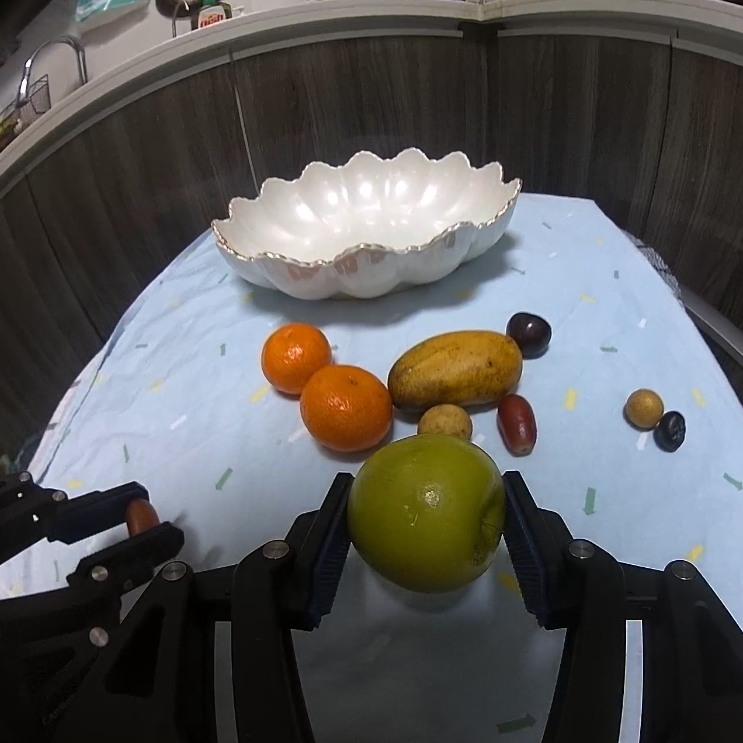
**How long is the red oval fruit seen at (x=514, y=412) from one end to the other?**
Approximately 32 mm.

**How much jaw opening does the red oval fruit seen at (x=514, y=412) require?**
Best guess: 19 mm.

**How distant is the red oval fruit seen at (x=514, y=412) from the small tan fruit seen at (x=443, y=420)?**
38 mm

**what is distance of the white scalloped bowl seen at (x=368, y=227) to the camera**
Approximately 364 mm.

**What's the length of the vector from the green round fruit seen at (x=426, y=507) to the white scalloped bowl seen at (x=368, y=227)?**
Estimated: 351 mm.

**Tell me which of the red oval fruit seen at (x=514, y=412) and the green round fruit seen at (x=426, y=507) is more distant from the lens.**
It would be the red oval fruit.

